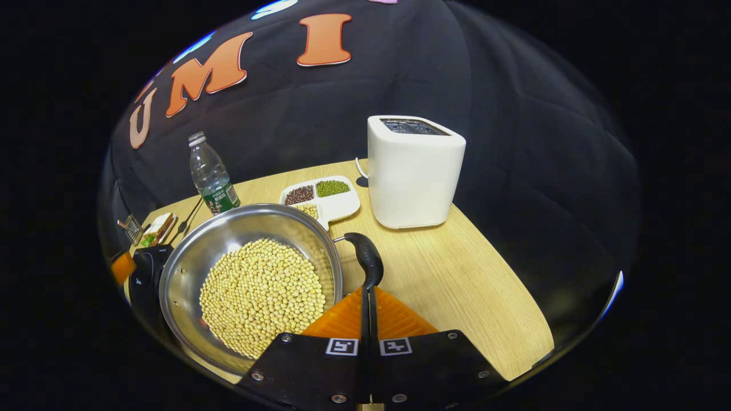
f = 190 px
i need the depth for point (274, 289)
1: 18.8 cm 2: 11.9 cm
1: 18.8 cm
Please report the distance between the lens and point (469, 93).
1: 42.3 cm 2: 75.6 cm
1: 42.3 cm
What distance separates point (216, 230) from the camera?
1: 46.7 cm 2: 10.1 cm 3: 21.7 cm
3: 21.7 cm
In this photo, does point (434, 208) lie less than 50 cm from the point the shot was taken from?
1: No 2: Yes
2: Yes
How far is point (494, 180) beyond point (279, 115) as seen from the camera?
1: 2.4 cm 2: 7.6 cm 3: 4.3 cm
2: 7.6 cm
